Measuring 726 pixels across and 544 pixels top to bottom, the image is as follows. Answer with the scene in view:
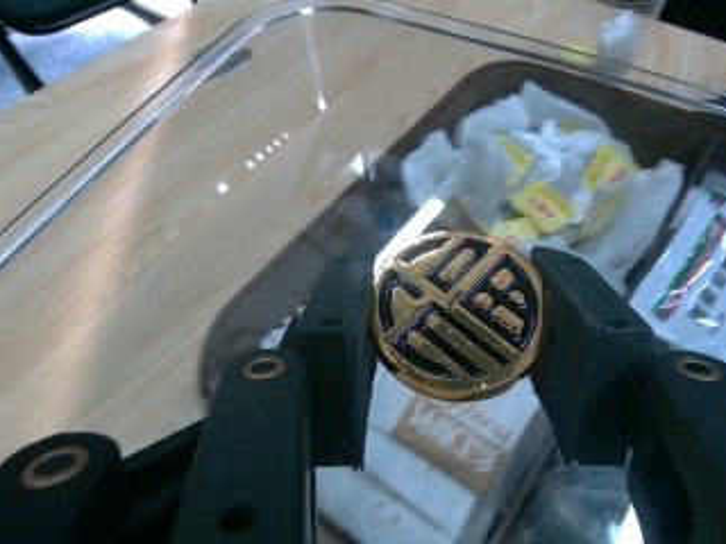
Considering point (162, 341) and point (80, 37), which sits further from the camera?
point (80, 37)

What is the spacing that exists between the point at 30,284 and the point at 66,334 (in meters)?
0.047

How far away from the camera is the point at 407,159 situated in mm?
239

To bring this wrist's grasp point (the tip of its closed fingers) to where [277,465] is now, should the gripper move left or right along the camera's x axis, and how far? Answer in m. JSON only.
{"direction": "left", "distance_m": 0.029}

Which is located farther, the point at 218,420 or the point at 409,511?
the point at 409,511

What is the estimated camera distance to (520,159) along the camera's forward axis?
264mm

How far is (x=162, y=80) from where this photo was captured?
394mm

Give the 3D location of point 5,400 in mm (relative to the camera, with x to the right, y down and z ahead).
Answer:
(-173, 62, 254)

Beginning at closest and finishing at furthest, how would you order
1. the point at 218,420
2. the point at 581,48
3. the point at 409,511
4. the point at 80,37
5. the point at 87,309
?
the point at 218,420, the point at 409,511, the point at 87,309, the point at 581,48, the point at 80,37

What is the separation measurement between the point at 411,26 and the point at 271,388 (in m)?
0.409

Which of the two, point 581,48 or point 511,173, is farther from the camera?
point 581,48

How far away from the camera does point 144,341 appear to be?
0.265 m

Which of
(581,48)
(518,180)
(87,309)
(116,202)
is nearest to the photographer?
(518,180)

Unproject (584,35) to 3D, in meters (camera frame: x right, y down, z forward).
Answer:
(0.179, -0.192, 0.382)

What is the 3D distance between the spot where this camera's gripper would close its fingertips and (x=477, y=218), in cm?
12.1

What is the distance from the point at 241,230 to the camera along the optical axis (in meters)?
0.301

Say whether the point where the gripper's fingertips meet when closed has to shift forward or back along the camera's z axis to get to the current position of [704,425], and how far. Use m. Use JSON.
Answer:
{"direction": "back", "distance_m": 0.057}

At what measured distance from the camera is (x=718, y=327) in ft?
0.614

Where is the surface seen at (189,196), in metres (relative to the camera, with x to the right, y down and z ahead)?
(-0.108, -0.048, 0.321)

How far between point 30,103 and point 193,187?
0.566ft

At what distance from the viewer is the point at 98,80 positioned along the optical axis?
1.315ft

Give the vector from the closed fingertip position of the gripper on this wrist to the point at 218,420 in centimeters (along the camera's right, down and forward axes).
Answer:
(-3.8, 1.1, -4.9)

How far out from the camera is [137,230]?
1.014 feet

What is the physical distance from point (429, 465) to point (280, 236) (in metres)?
0.162

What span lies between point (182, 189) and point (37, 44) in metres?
1.586

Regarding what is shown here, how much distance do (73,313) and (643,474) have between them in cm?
28.8

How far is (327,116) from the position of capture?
0.352m
